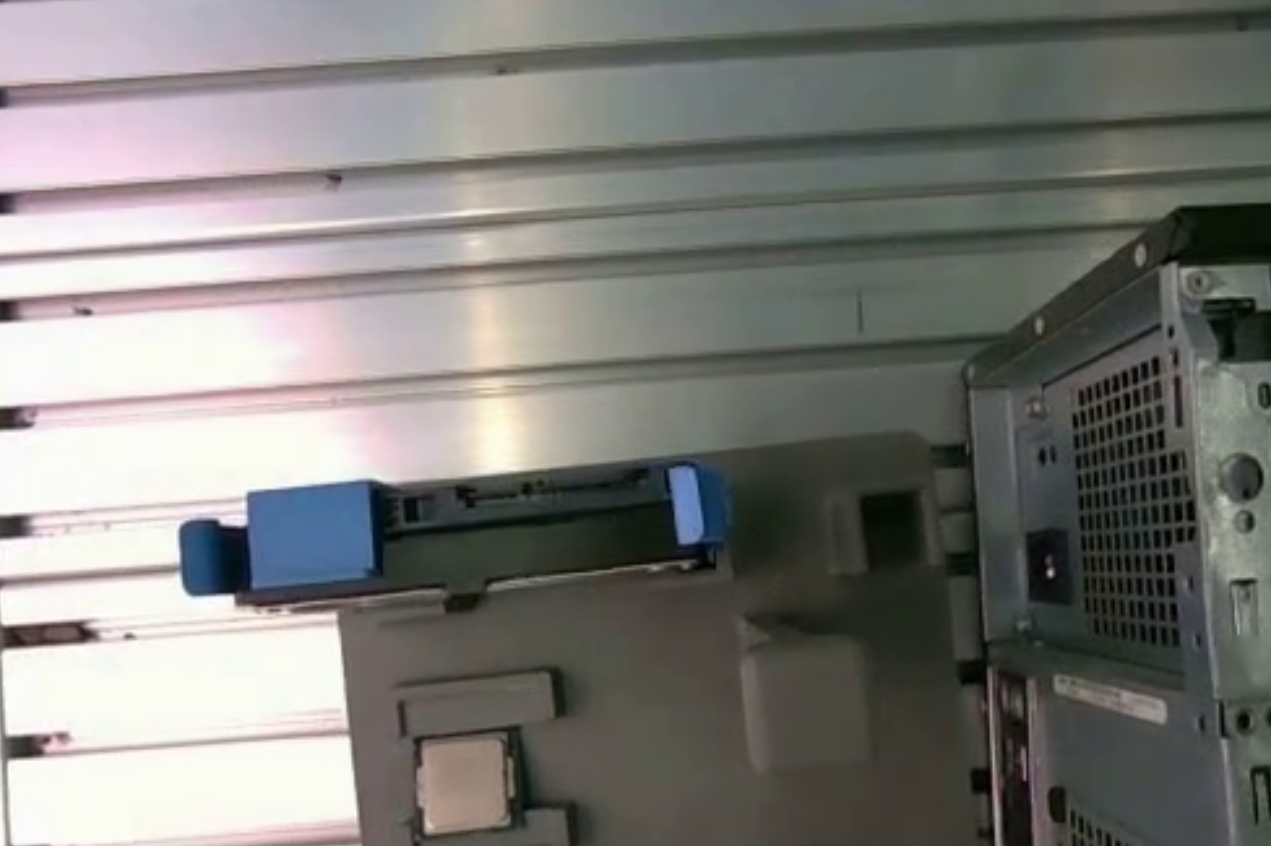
Input: Work out which of the disk and the holder is closer to the camera.
Output: disk
Input: Would you say the small chip is wider than 2 cm? True or false?
Output: true
Input: How far off is the small chip from whoever took this picture, in cm? Digits only.
Output: 35.6
